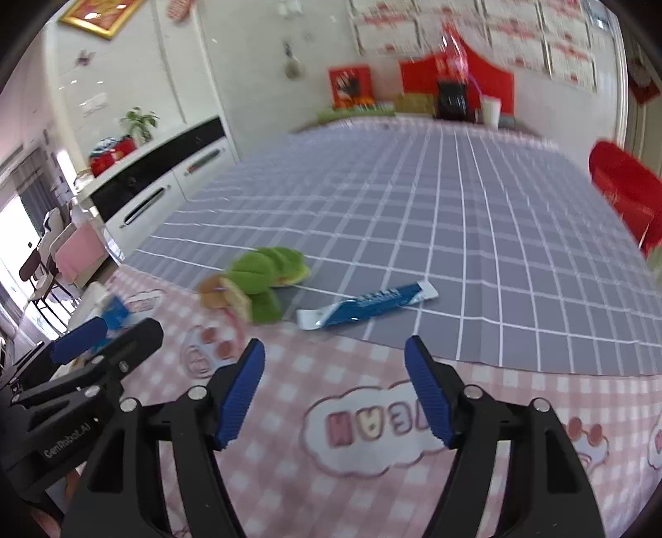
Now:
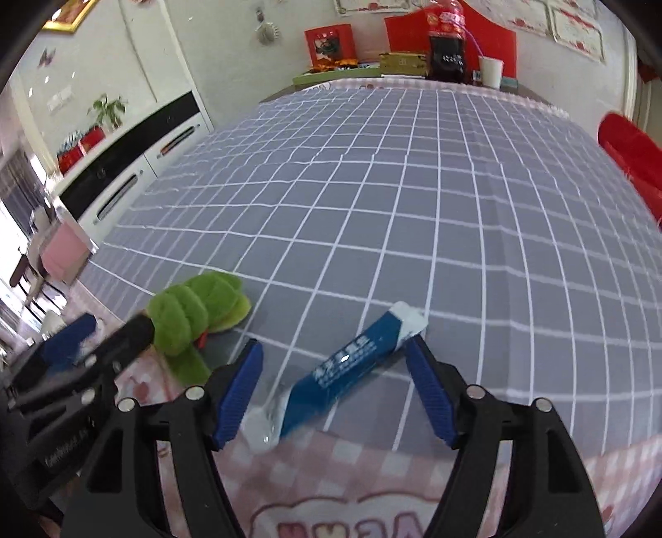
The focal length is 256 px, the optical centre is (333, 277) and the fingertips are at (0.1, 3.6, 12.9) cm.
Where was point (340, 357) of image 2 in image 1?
[376, 294]
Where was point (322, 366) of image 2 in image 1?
[364, 295]
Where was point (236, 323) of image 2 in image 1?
[298, 281]
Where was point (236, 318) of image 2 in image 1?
[298, 278]
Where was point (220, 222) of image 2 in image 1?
[273, 221]
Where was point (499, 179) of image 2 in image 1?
[482, 201]
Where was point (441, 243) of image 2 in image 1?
[436, 238]
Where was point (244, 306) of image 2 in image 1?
[305, 271]
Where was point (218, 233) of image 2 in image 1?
[273, 229]
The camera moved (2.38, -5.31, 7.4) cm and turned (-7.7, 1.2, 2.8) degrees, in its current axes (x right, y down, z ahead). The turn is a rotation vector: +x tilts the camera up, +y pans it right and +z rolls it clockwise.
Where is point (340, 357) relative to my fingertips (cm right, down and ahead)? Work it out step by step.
In image 1: (376, 294)
Lens distortion: small
Without the rotation = (376, 294) rotated by (7.7, -1.2, -2.8) degrees = (370, 258)
Parallax in y = 258 - 357 = -99 px
Pixels from centre = 258 - 277 = -19 px
Depth = (focal length · move down - pixels from centre · move ahead) / parallax = (256 · (-5.31) - (-19) · 7.4) / (-99) = (-1359.36 - (-140.6)) / (-99) = -1218.76 / (-99) = 12.3 cm
Right of the camera ≈ 0.3 cm
Down from the camera ≈ 4.0 cm
Offset = (right, down, depth) - fingertips = (0.3, 4.0, 12.3) - (0.1, 3.6, 12.9) = (0.2, 0.4, -0.6) cm
Would closing now pinch that exact spot? yes
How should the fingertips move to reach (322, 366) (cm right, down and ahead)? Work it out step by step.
In image 1: (364, 295)
Lens distortion: small
Without the rotation = (364, 295) rotated by (7.7, -1.2, -2.8) degrees = (359, 259)
Parallax in y = 259 - 366 = -107 px
Pixels from centre = 259 - 277 = -18 px
Depth = (focal length · move down - pixels from centre · move ahead) / parallax = (256 · (-5.31) - (-18) · 7.4) / (-107) = (-1359.36 - (-133.2)) / (-107) = -1226.16 / (-107) = 11.5 cm
Right of the camera ≈ -0.5 cm
Down from the camera ≈ 4.2 cm
Offset = (right, down, depth) - fingertips = (-0.5, 4.2, 11.5) - (0.1, 3.6, 12.9) = (-0.6, 0.6, -1.4) cm
Would closing now pinch that exact spot? yes
